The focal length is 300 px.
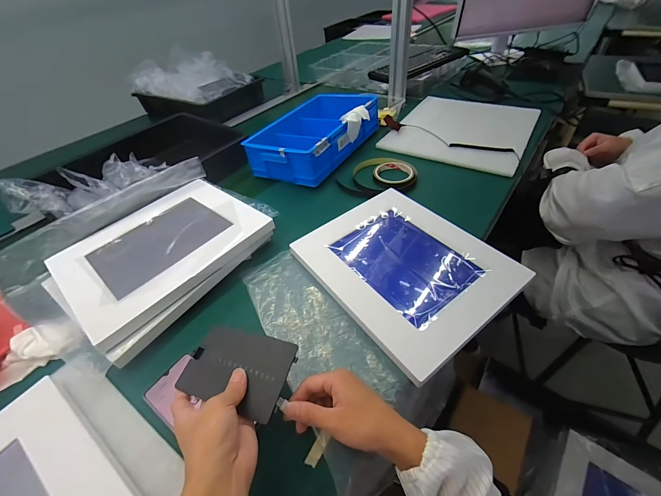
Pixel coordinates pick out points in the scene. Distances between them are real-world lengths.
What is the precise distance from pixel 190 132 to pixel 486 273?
2.623ft

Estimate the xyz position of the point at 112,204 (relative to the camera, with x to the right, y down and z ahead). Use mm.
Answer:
(-408, -82, 560)

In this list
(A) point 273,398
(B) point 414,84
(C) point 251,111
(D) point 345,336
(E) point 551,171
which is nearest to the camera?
(A) point 273,398

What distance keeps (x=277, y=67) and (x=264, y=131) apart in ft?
2.367

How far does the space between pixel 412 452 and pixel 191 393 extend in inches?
9.26

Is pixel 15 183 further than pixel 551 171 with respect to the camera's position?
No

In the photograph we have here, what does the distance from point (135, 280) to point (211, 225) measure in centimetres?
14.4

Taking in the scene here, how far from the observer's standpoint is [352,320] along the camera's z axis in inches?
17.24

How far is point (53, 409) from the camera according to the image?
0.349 metres

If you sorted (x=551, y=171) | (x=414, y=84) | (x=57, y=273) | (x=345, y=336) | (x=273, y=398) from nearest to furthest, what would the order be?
(x=273, y=398) → (x=345, y=336) → (x=57, y=273) → (x=551, y=171) → (x=414, y=84)

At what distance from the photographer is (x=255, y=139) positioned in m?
0.708

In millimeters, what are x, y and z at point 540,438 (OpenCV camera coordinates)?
(561, 509, 796)

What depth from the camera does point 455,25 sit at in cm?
106.9

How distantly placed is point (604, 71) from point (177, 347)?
1.695 m

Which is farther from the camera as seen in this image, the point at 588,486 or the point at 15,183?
the point at 588,486

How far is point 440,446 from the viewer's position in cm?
27.2

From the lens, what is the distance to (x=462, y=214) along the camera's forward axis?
1.916 ft

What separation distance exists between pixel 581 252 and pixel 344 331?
0.579m

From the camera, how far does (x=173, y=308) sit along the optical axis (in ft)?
1.448

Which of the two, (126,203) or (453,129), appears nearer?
(126,203)

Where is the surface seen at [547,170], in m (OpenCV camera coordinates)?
(0.484, -0.173, 0.663)

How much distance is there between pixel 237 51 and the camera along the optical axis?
217.2 cm

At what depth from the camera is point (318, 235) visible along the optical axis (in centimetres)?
53.9
